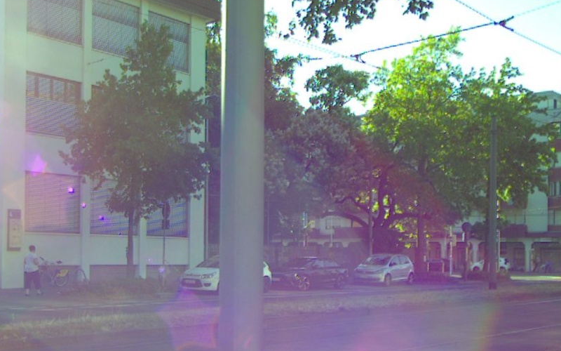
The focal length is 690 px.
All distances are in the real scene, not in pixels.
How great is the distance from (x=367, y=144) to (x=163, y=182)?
1715 centimetres

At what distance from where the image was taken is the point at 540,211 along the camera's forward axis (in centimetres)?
7671

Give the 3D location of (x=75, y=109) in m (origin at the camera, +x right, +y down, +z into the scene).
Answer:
(-7.18, -2.29, 23.65)

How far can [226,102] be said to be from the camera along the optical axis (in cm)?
365

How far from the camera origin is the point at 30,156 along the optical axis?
83.7 ft

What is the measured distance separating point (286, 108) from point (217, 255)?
112 ft

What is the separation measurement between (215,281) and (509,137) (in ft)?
153

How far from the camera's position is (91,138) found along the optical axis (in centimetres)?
2392

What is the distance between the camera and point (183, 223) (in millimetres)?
32242

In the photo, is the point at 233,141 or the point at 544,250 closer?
the point at 233,141

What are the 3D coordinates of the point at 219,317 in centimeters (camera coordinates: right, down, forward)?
(-32, 71, 360)

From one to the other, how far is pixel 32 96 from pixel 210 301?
2441 cm

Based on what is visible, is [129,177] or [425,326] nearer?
[425,326]

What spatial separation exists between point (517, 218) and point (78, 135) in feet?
200

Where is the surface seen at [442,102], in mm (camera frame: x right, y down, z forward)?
(8683, -3766, 41721)

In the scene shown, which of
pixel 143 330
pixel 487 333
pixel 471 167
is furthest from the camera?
pixel 471 167

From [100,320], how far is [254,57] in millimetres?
9203

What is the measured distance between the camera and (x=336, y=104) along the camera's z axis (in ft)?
143

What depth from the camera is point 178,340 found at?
11.1 metres

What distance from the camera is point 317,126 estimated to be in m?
36.8

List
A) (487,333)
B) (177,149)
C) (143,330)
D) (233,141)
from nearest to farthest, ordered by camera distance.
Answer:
(233,141) < (143,330) < (487,333) < (177,149)

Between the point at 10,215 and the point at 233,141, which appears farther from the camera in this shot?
the point at 10,215

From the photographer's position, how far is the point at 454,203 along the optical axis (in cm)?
4765
